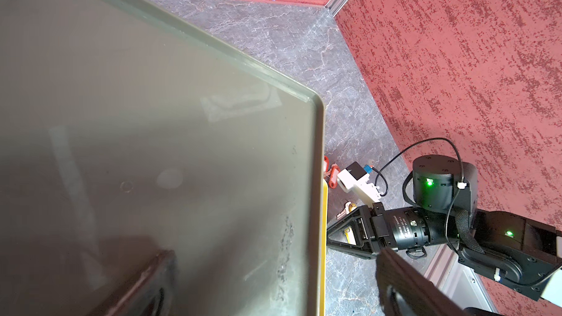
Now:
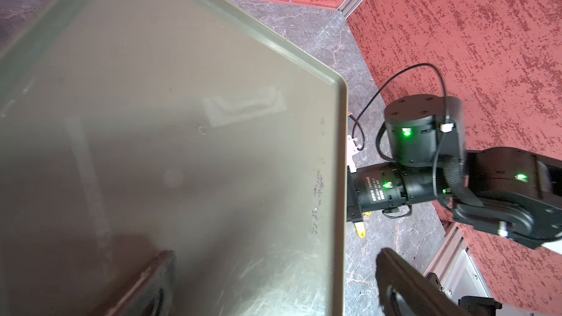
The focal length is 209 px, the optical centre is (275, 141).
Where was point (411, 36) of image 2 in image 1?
[401, 34]
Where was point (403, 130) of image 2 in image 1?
moved
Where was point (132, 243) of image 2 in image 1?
moved
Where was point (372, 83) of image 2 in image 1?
[363, 83]
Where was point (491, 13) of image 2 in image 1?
[484, 7]
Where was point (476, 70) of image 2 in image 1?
[470, 68]
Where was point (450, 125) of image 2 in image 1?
moved
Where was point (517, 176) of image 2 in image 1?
moved
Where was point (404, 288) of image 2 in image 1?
on the gripper
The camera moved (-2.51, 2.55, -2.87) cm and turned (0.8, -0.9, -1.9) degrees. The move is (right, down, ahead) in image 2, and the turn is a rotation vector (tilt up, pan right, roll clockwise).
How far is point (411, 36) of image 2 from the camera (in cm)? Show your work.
Same point in image 1: (401, 34)
Lens distortion: small, but non-square pixels can throw off triangulation
Estimated depth ≈ 60.5 cm
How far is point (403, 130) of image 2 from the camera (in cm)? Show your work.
Same point in image 1: it moved, so can't triangulate
Estimated depth ≈ 22.7 cm
